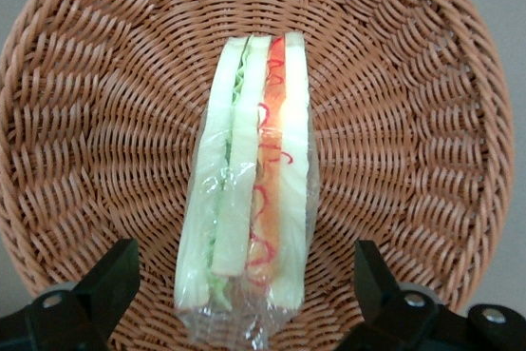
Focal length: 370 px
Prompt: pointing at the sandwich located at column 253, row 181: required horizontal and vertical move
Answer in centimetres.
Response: Right: 0.3 centimetres, then up: 3.1 centimetres

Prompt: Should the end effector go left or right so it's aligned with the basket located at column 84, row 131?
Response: Left

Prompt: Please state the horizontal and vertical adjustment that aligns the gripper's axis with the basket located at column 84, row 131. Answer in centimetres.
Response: Left: 11.7 centimetres, then up: 3.5 centimetres

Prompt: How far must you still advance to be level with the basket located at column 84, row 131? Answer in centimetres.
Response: 9.2 centimetres

